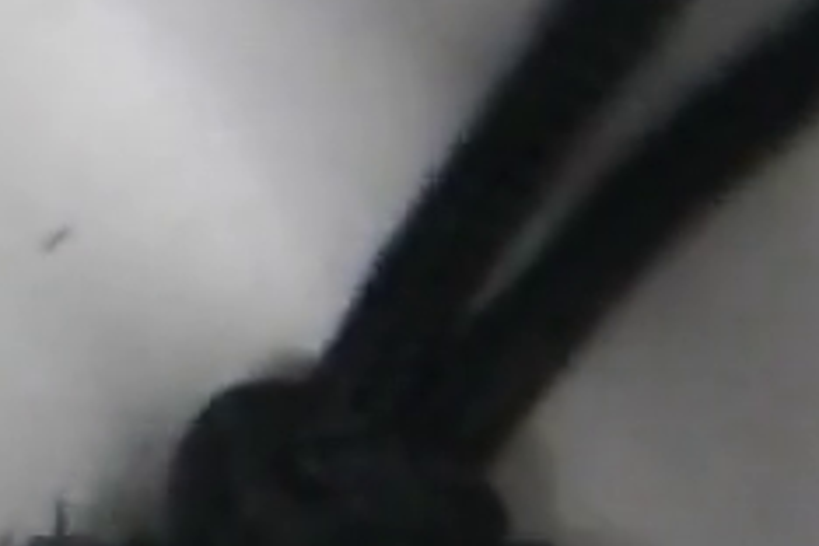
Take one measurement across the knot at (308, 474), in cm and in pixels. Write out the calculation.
Actual size ≈ 2.3 cm
Edge pixels: (180, 448), (506, 515)
Size in pixels = sqrt((506 - 180)^2 + (515 - 448)^2) = 333 px
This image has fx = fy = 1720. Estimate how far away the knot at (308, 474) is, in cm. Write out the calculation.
Depth = focal length * actual size / size in pixels = 1720 * 2.3 / 333 = 11.9 cm
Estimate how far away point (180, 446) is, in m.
0.121
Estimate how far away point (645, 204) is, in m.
0.112
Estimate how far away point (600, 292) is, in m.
0.114
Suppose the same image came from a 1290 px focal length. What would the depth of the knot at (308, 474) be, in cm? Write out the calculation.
Depth = focal length * actual size / size in pixels = 1290 * 2.3 / 333 = 8.9 cm
